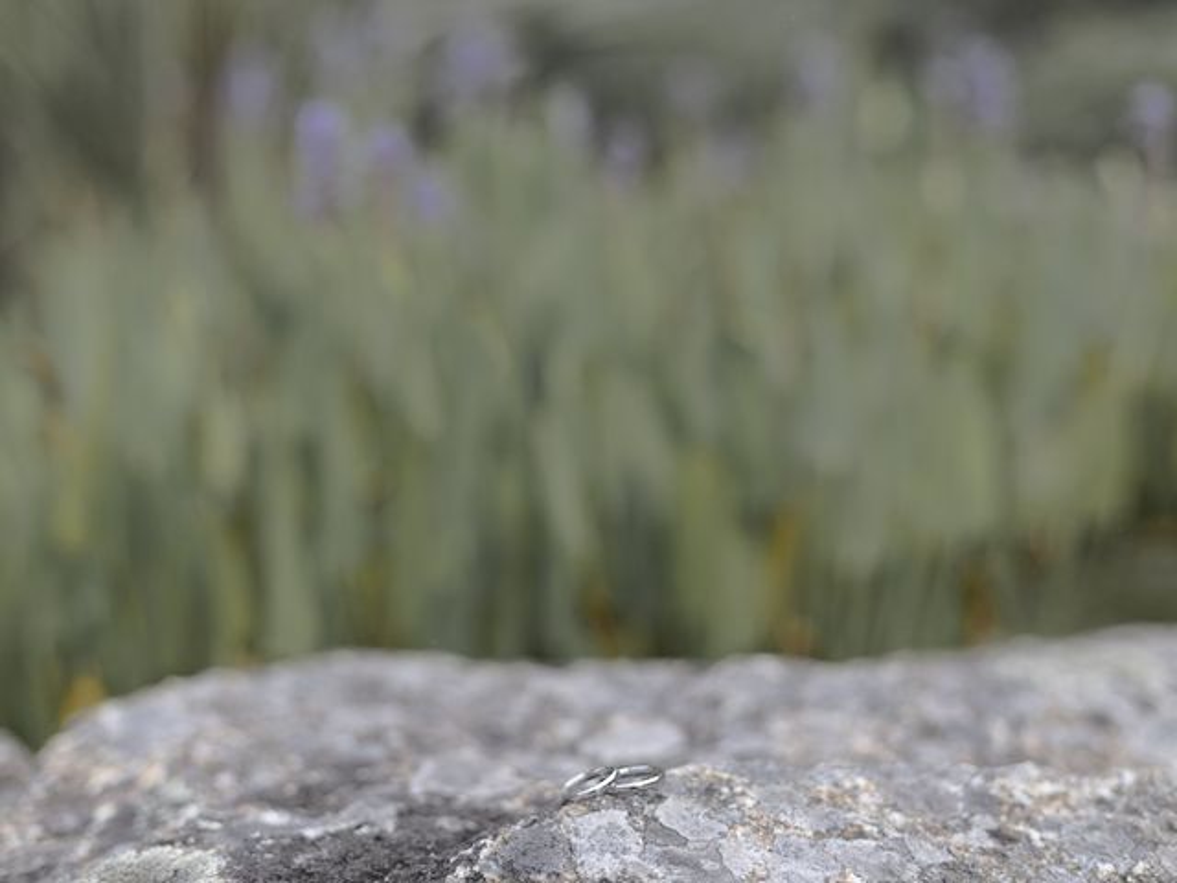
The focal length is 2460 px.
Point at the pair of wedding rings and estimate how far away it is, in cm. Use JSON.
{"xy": [611, 780], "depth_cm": 96.1}
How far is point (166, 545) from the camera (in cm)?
139.6
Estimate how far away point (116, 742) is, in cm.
107.5
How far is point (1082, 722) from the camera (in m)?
1.109
